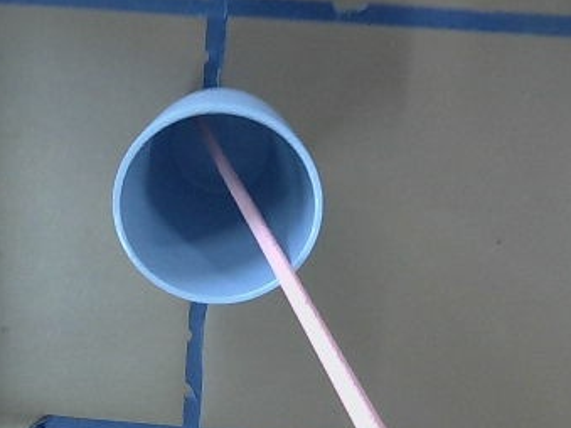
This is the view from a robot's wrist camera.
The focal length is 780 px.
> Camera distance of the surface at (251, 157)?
0.395m from the camera.
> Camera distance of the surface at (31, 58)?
0.376m from the camera.
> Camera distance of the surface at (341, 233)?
0.411m from the camera.
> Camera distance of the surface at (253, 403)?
0.444m from the camera.
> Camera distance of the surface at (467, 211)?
0.408m from the camera.
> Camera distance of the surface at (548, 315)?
0.429m from the camera.
